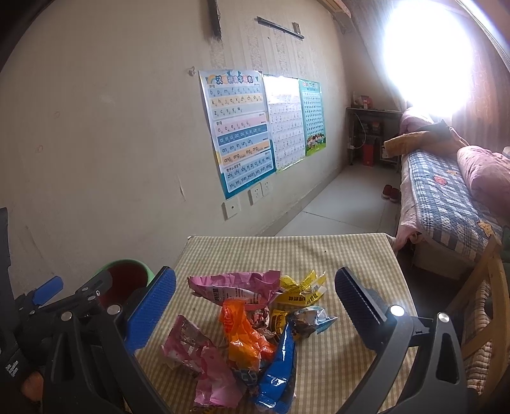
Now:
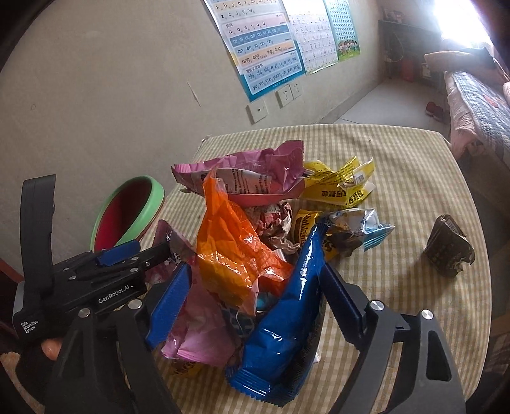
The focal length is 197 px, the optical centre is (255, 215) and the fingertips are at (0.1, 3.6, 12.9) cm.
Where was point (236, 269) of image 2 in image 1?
[249, 348]
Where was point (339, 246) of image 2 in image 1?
[301, 332]
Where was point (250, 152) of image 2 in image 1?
[244, 273]
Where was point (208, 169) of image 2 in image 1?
[216, 285]
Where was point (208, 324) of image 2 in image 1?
[224, 382]
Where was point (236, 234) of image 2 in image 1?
[248, 330]
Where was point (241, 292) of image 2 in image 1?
[251, 360]
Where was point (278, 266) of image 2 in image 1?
[268, 345]
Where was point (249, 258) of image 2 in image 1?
[254, 342]
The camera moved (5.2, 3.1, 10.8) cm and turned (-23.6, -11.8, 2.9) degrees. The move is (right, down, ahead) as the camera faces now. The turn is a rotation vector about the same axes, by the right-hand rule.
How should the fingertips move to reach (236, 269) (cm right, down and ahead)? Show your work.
In image 1: (249, 348)
Lens distortion: large, but it has little effect on this depth
Corrected for the turn = (249, 348) rotated by (23.6, 11.8, -2.9) degrees = (292, 251)
Parallax in x = 292 − 236 = 56 px
Pixels from centre = 292 − 255 = 37 px
Depth = (focal length × move right − pixels from centre × move ahead) / parallax = (197 × 5.2 − 37 × 10.8) / 56 = (1024.4 − 399.6) / 56 = 624.8 / 56 = 11.2 cm
Right of the camera ≈ -1.1 cm
Down from the camera ≈ 3.2 cm
From the fingertips = (right, down, depth) − fingertips = (-1.1, 3.2, 11.2) − (0.1, 3.6, 12.9) = (-1.2, -0.4, -1.7) cm
Would closing now pinch that exact spot? yes
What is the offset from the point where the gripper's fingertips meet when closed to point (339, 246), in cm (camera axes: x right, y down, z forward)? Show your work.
In image 1: (301, 332)
Lens distortion: too large to triangulate
Depth ≈ 17.9 cm
Right of the camera ≈ 8.3 cm
Down from the camera ≈ 3.1 cm
From the fingertips = (right, down, depth) − fingertips = (8.3, 3.1, 17.9) − (0.1, 3.6, 12.9) = (8.2, -0.5, 5.0) cm
Would closing now pinch that exact spot? no
